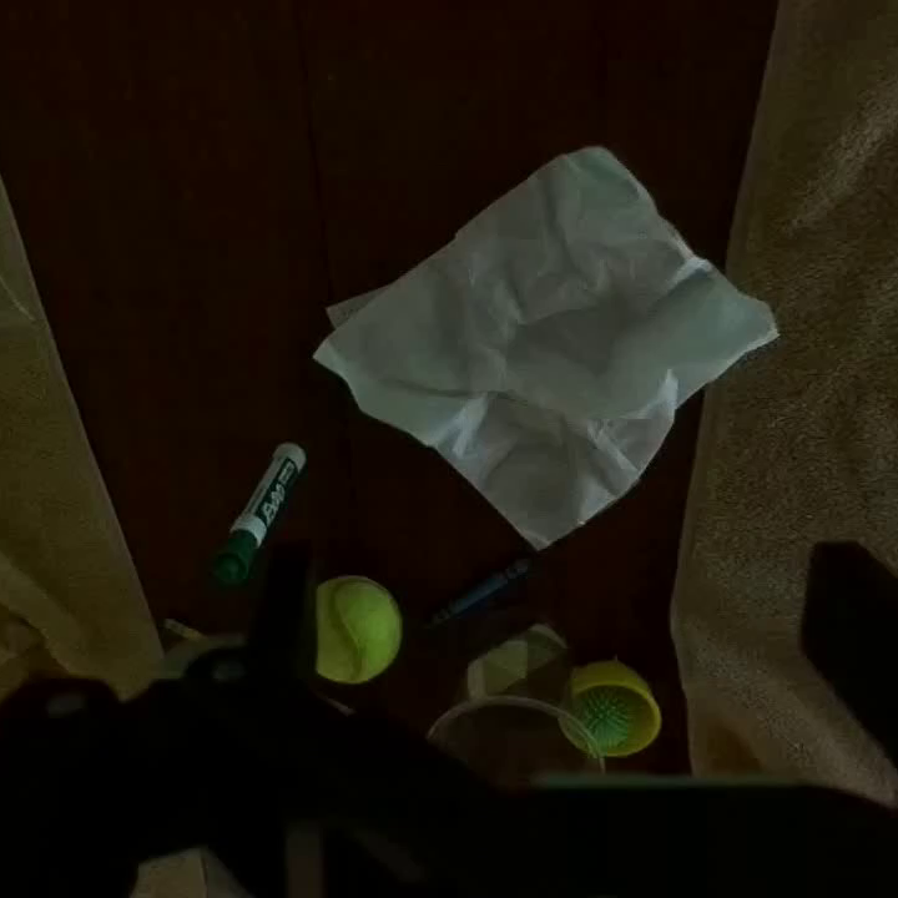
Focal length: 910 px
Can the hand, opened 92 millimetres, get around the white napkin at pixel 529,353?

Nope.

